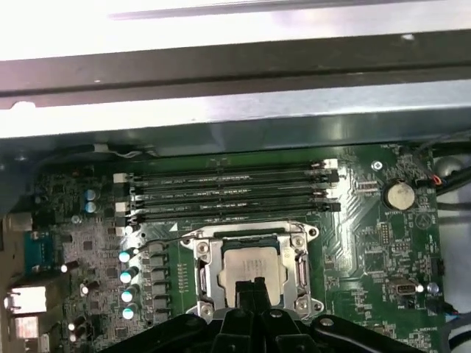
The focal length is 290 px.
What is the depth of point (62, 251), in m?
0.218
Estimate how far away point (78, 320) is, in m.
0.210
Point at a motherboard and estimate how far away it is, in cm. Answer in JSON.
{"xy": [152, 238], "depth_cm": 21.7}
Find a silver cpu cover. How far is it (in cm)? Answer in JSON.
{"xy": [274, 254], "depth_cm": 20.9}
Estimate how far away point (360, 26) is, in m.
0.244
